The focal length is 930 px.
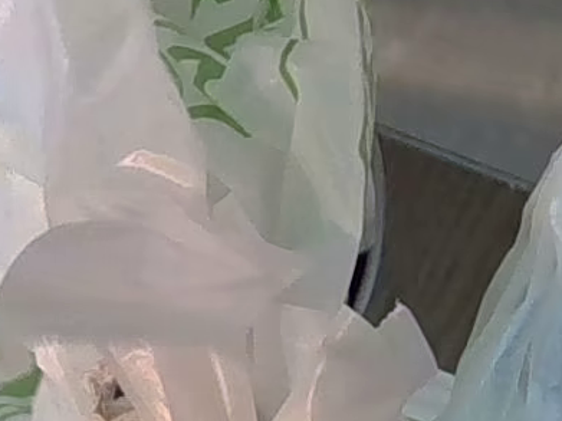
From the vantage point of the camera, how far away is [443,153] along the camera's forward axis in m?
0.675

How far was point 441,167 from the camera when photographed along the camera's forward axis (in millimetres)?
675

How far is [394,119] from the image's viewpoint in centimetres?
67.1

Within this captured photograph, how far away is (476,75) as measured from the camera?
2.215 feet
